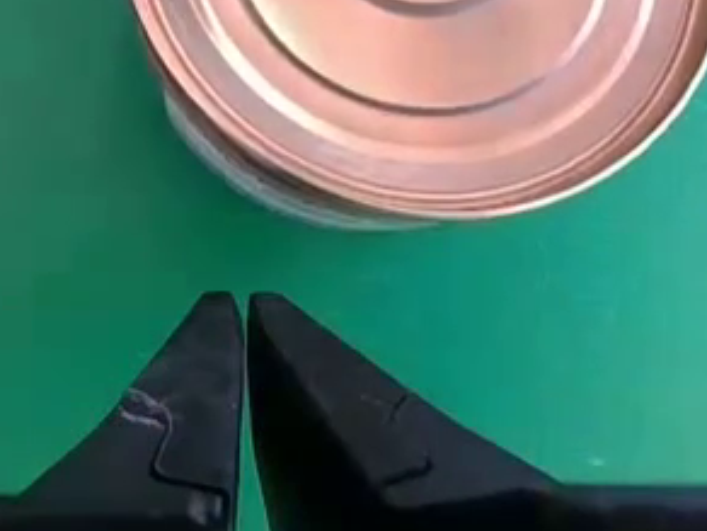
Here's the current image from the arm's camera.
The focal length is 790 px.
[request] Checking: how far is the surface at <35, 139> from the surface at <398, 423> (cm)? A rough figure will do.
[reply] 10 centimeters
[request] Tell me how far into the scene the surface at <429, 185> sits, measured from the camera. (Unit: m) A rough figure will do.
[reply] 0.11 meters
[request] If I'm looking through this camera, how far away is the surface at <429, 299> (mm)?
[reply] 151 millimeters
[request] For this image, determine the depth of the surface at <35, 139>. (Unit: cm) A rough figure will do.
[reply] 14 centimeters
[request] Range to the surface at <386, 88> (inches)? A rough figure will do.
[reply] 4 inches
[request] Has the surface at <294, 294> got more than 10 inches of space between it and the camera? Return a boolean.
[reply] false
